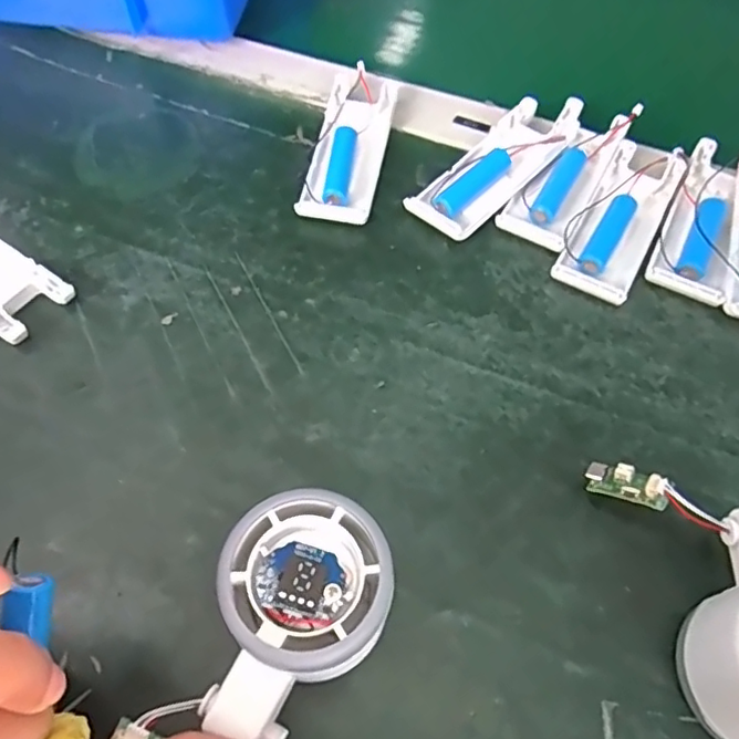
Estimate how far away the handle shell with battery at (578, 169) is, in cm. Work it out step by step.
Opposite edges: (637, 103), (548, 250)
Physical span ≈ 9.7 cm
Span in pixels = √((637 − 548)² + (250 − 103)²) = 172 px
Focal length ≈ 640 px
Depth = focal length × physical span ÷ span in pixels = 640 × 9.7 ÷ 172 = 36.1 cm
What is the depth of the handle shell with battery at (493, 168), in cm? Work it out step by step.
Opposite edges: (429, 225), (578, 99)
Physical span ≈ 11.0 cm
Span in pixels = √((578 − 429)² + (225 − 99)²) = 195 px
Depth = focal length × physical span ÷ span in pixels = 640 × 11.0 ÷ 195 = 36.1 cm
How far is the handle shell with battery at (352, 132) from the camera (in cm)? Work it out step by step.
Opposite edges: (363, 61), (312, 219)
Physical span ≈ 9.5 cm
Span in pixels = √((363 − 312)² + (219 − 61)²) = 166 px
Depth = focal length × physical span ÷ span in pixels = 640 × 9.5 ÷ 166 = 36.6 cm
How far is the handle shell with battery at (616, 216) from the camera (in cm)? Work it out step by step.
Opposite edges: (678, 148), (607, 303)
Physical span ≈ 9.2 cm
Span in pixels = √((678 − 607)² + (303 − 148)²) = 170 px
Depth = focal length × physical span ÷ span in pixels = 640 × 9.2 ÷ 170 = 34.6 cm
